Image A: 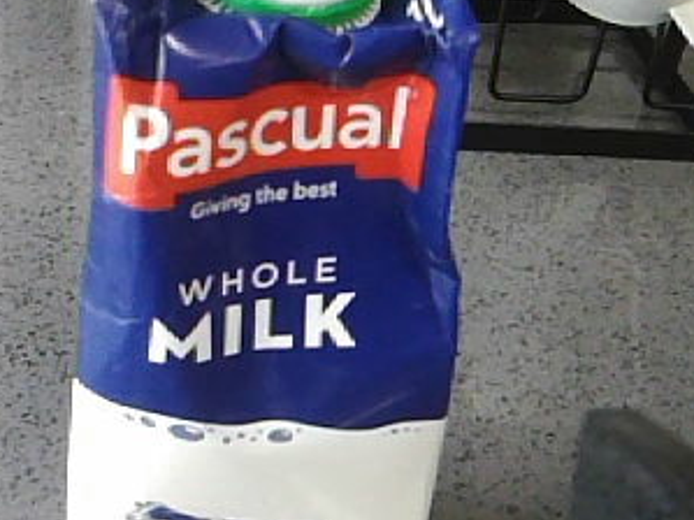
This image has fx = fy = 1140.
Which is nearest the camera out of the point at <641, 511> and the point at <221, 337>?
the point at <641, 511>
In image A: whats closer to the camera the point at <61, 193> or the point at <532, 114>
the point at <61, 193>
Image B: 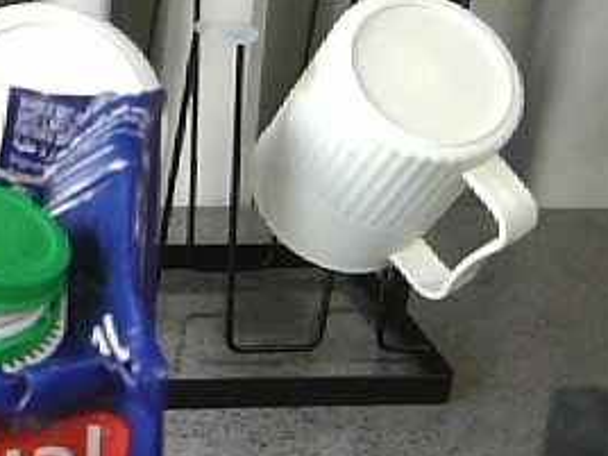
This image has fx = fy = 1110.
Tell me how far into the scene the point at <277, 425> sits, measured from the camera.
18.0 in
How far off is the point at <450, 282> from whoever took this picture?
17.9 in
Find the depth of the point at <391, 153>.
16.0 in
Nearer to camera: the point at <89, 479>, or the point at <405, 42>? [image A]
the point at <405, 42>
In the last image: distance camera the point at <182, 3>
22.3 in
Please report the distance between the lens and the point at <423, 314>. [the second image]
22.8 in
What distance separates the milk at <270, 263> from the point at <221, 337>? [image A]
0.6 in
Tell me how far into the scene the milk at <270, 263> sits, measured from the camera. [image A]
7.4 in
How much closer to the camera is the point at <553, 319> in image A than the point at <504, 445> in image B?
2.6 in
